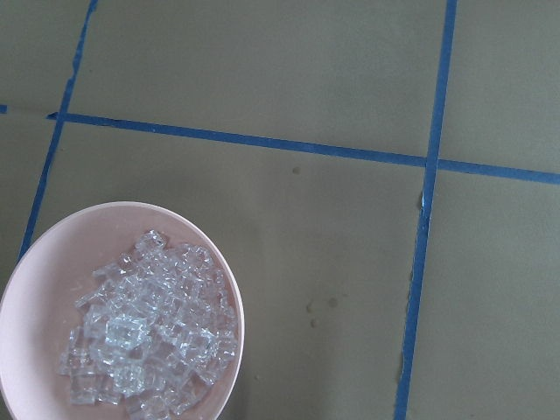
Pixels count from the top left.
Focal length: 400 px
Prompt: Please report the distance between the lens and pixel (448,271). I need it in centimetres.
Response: 37.7 centimeters

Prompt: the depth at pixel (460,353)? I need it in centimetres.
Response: 36.4 centimeters

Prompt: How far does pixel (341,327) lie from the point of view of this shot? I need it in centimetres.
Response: 38.0 centimeters

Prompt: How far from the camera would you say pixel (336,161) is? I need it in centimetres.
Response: 40.9 centimeters

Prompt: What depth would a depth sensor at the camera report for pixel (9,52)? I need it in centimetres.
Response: 48.2 centimeters

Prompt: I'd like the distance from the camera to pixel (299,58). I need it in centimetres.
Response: 43.3 centimeters

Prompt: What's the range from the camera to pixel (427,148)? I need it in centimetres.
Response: 39.9 centimeters

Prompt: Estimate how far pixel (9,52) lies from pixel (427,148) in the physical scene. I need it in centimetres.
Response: 49.4 centimeters

